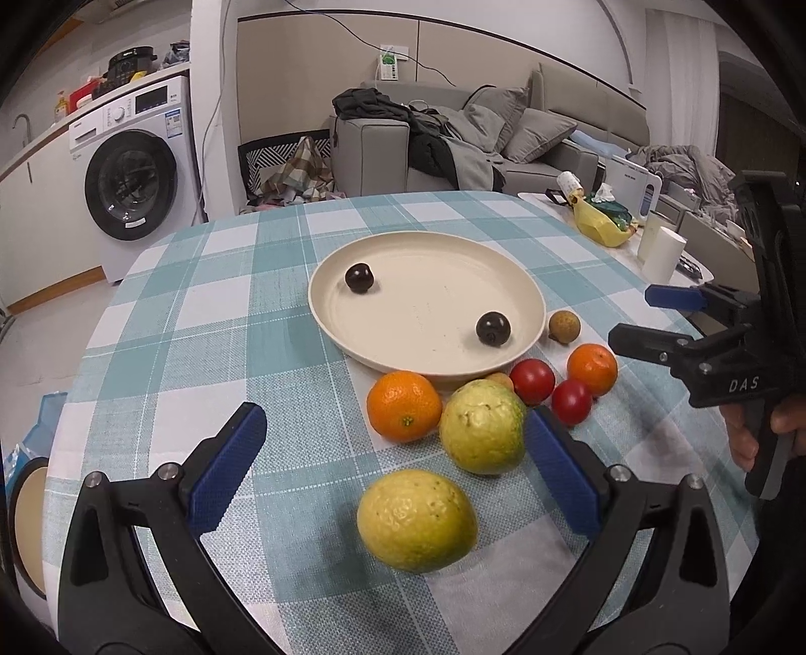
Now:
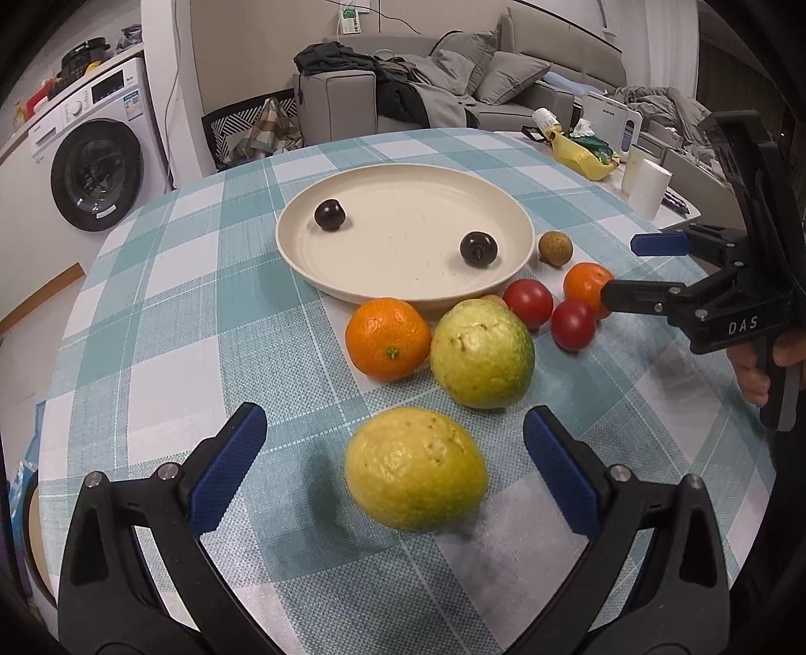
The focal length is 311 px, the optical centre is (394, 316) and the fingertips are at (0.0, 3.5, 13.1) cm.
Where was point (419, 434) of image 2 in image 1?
[425, 493]
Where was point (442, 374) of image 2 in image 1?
[448, 442]
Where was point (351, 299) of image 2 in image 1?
[374, 366]
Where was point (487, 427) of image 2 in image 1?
[483, 489]
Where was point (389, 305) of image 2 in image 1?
[408, 379]
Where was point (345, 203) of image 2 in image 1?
[375, 267]
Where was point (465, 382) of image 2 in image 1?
[467, 452]
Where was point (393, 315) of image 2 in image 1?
[411, 389]
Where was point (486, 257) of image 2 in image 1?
[498, 339]
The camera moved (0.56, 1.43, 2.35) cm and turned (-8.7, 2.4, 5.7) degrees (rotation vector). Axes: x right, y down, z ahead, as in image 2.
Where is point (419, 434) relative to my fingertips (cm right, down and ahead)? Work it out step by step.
Same point in image 1: (425, 493)
Lens distortion: too large to triangulate
Depth by eye ~ 10.5 cm
Right of the camera ~ 0.9 cm
Down from the camera ~ 4.2 cm
From the fingertips = (right, down, depth) - fingertips = (0.9, 4.2, 10.5) - (0.0, 3.5, 13.1) = (0.9, 0.7, -2.6) cm
Between the fingers? maybe
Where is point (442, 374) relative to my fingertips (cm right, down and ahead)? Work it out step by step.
Same point in image 1: (448, 442)
Lens distortion: too large to triangulate
Depth by eye ~ 14.5 cm
Right of the camera = (x - centre x) * depth / focal length = (442 - 394) * 14.5 / 311 = 2.2 cm
Down from the camera = (y - centre y) * depth / focal length = (374 - 316) * 14.5 / 311 = 2.7 cm
From the fingertips = (right, down, depth) - fingertips = (2.2, 2.7, 14.5) - (0.0, 3.5, 13.1) = (2.2, -0.8, 1.4) cm
Between the fingers? no
